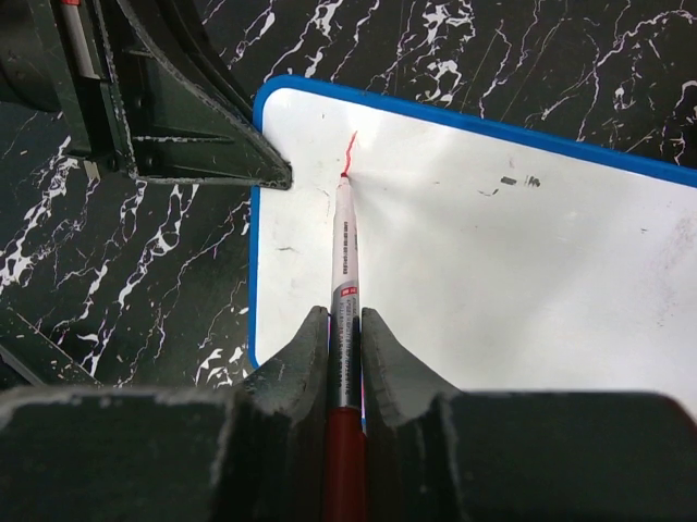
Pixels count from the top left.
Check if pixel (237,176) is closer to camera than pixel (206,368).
yes

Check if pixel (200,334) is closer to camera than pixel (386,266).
no

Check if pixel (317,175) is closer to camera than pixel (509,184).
no

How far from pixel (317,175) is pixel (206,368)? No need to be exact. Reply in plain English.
Estimated: 21 cm.

